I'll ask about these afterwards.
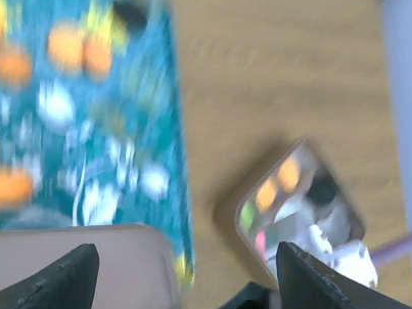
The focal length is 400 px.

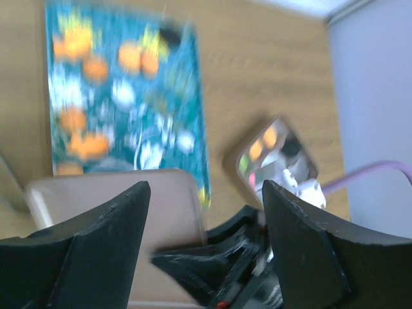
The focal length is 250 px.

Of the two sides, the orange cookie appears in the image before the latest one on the left.
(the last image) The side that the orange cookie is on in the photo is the left.
